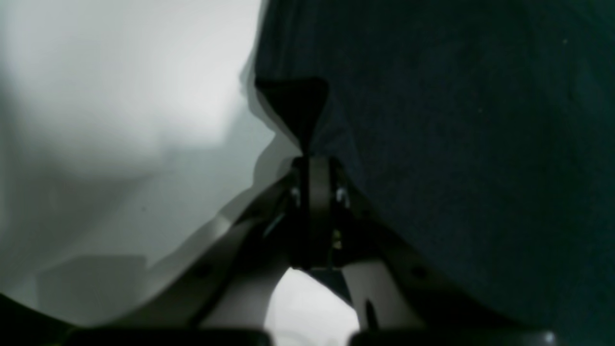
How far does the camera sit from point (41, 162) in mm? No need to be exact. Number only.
132

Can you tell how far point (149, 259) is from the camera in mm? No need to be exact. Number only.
140

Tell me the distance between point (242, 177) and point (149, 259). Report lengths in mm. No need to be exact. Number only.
66

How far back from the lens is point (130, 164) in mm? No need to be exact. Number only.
142

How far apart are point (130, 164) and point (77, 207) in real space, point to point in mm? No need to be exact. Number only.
34

